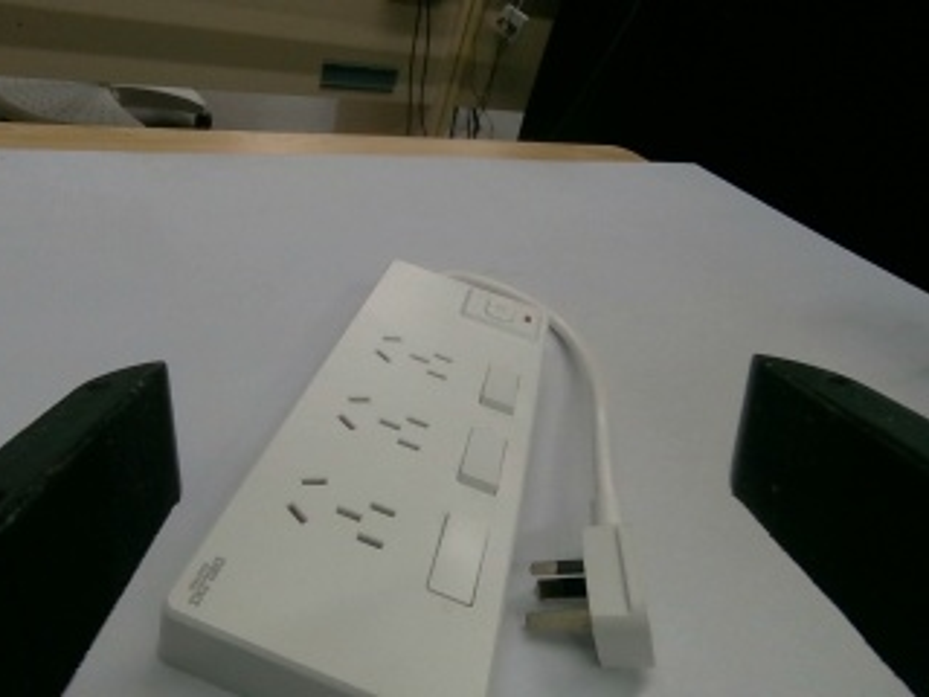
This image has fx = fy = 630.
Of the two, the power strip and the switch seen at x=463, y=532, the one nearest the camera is the power strip.
